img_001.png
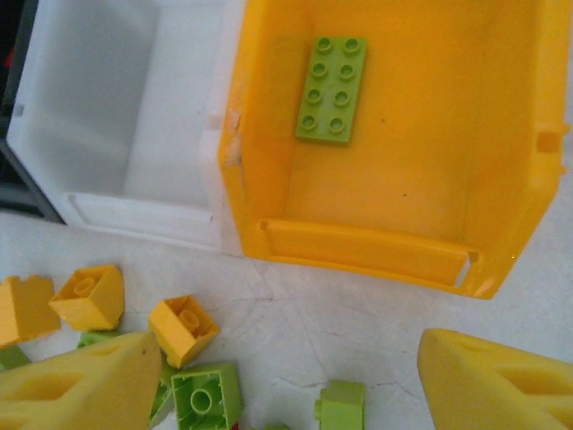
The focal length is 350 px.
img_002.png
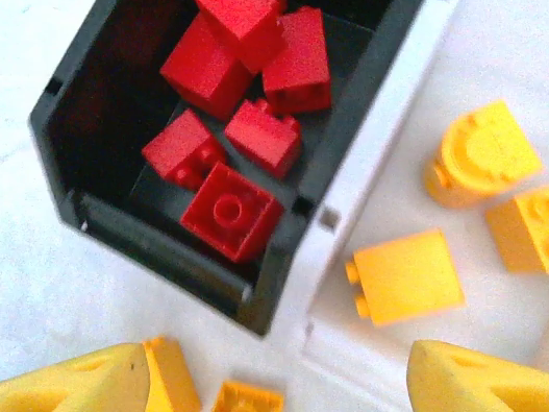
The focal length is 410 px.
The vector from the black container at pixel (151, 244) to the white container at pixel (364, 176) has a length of 10.3 cm.
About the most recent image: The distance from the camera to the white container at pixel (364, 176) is 13.7 cm.
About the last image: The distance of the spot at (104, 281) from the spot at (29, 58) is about 15.6 cm.
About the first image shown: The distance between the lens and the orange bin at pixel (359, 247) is 16.1 cm.
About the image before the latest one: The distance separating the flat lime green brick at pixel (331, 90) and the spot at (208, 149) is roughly 9.3 cm.
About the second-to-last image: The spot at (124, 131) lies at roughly 24.0 cm from the camera.
